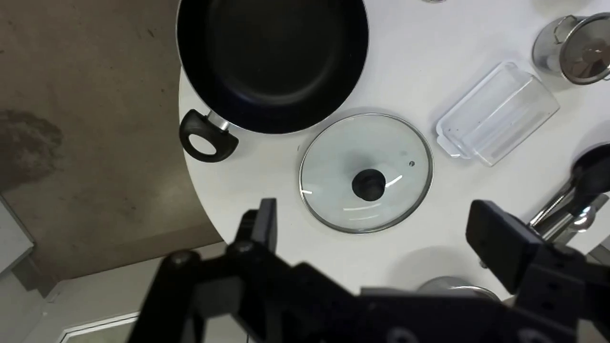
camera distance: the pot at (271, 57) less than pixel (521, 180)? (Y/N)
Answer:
Y
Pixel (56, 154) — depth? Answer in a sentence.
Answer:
From where the picture was taken, pixel (56, 154) is about 135.9cm away.
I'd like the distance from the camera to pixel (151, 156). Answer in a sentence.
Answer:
The image puts pixel (151, 156) at a depth of 137.7cm.
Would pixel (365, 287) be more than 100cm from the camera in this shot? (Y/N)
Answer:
N
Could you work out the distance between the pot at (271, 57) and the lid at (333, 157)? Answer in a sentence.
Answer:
The pot at (271, 57) and the lid at (333, 157) sit about 20.3cm from each other.
